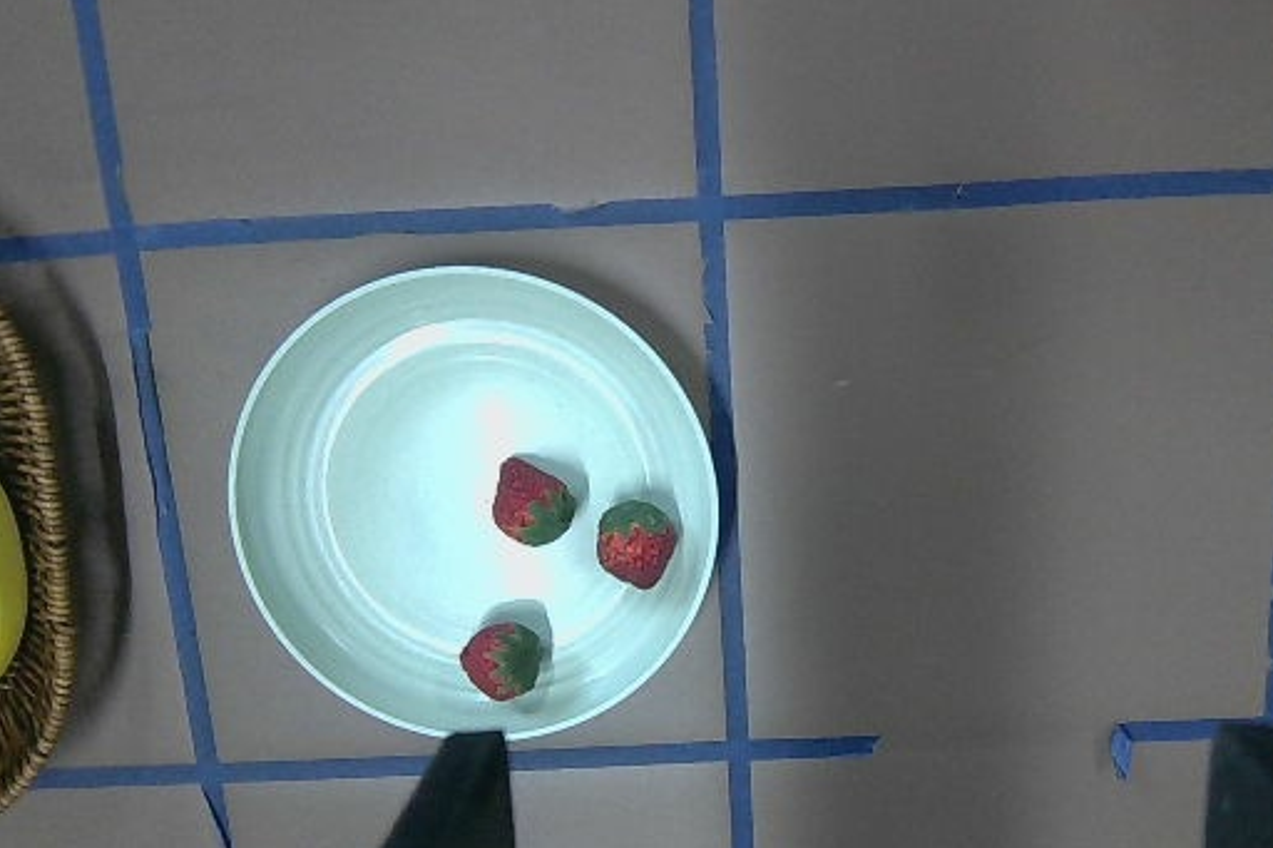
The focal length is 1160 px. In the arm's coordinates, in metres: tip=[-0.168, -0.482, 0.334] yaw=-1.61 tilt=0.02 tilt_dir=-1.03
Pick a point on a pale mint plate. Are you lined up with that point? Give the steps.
Pale mint plate: pixel (381, 421)
Where the gripper would land: (804, 412)
Offset right in the image ≈ -0.174 m
Offset up in the image ≈ -0.001 m
Image right, in the arm's axes = (cos(yaw), sin(yaw)) = (cos(-1.61), sin(-1.61)) = (-0.039, -0.999)
Image up, in the arm's axes = (-sin(yaw), cos(yaw)) = (0.999, -0.039)
Move = offset right · image right + offset up · image up = -0.174 · (-0.039, -0.999) + (-0.001) · (0.999, -0.039) = (0.006, 0.174) m
New position = tip + move = (-0.168, -0.482) + (0.006, 0.174) = (-0.162, -0.308) m
Distance to move = √(0.006² + 0.174²) = 0.174 m
Lined up (within 0.02 m)? 0.174 ≥ 0.02, so no
